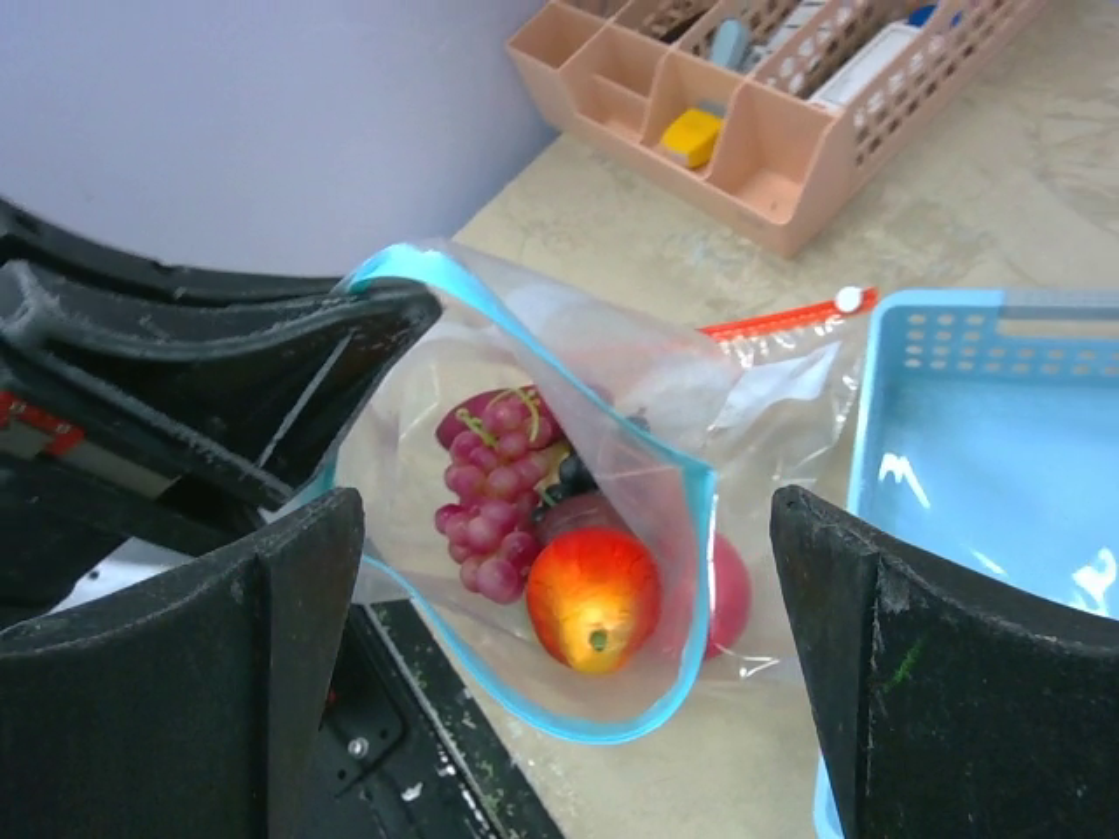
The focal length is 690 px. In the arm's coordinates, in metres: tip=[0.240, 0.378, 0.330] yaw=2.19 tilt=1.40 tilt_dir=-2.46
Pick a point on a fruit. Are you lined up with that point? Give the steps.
Fruit: at (591, 595)
Going straight down, the gripper lands at: (691, 620)
Offset right in the image ~ -0.033 m
Offset up in the image ~ 0.009 m
Image right, in the arm's axes = (cos(yaw), sin(yaw)) = (cos(2.19), sin(2.19)) = (-0.580, 0.814)
Image up, in the arm's axes = (-sin(yaw), cos(yaw)) = (-0.814, -0.580)
Move = offset right * image right + offset up * image up = -0.033 * (-0.580, 0.814) + 0.009 * (-0.814, -0.580) = (0.012, -0.032) m
New position = tip + move = (0.240, 0.378) + (0.012, -0.032) = (0.252, 0.346) m
Distance to move = sqrt(0.012**2 + (-0.032)**2) = 0.034 m
Lined up (within 0.02 m)? 0.034 >= 0.02, so no
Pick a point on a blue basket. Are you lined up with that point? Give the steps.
Blue basket: at (988, 411)
Going straight down, the gripper lands at: (691, 620)
Offset right in the image ~ 0.159 m
Offset up in the image ~ 0.152 m
Image right, in the arm's axes = (cos(yaw), sin(yaw)) = (cos(2.19), sin(2.19)) = (-0.580, 0.814)
Image up, in the arm's axes = (-sin(yaw), cos(yaw)) = (-0.814, -0.580)
Move = offset right * image right + offset up * image up = 0.159 * (-0.580, 0.814) + 0.152 * (-0.814, -0.580) = (-0.216, 0.041) m
New position = tip + move = (0.240, 0.378) + (-0.216, 0.041) = (0.024, 0.419) m
Distance to move = sqrt((-0.216)**2 + 0.041**2) = 0.220 m
Lined up (within 0.02 m)? 0.220 >= 0.02, so no
